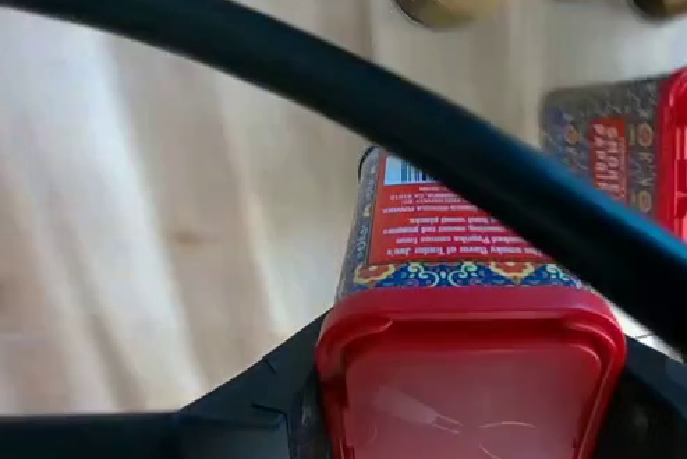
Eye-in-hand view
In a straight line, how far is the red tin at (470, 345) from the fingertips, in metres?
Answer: 0.043
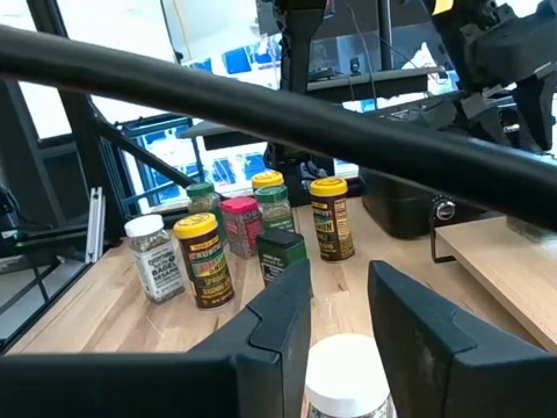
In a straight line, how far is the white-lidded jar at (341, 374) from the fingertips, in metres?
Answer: 0.092
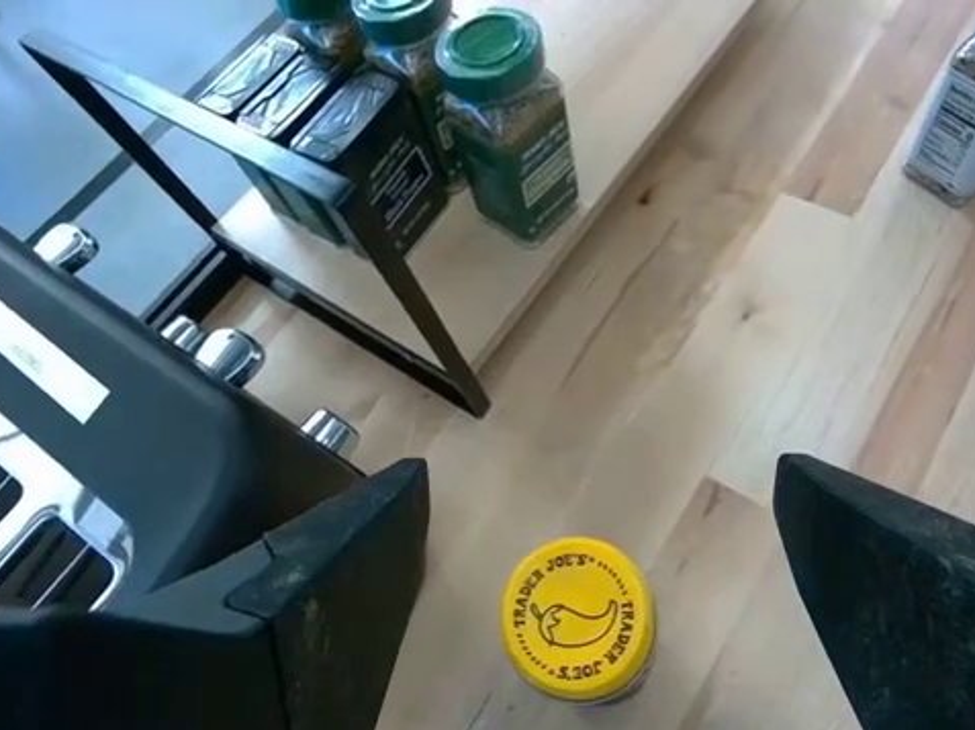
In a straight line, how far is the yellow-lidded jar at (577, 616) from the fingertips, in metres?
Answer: 0.115
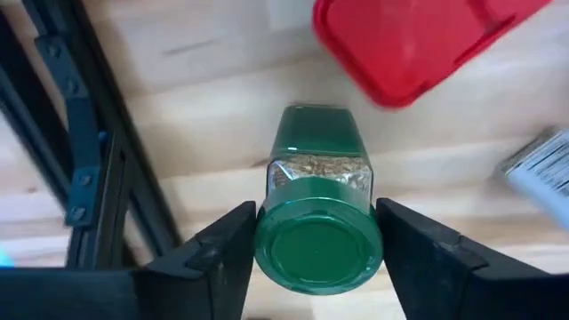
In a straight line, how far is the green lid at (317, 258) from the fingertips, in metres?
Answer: 0.023
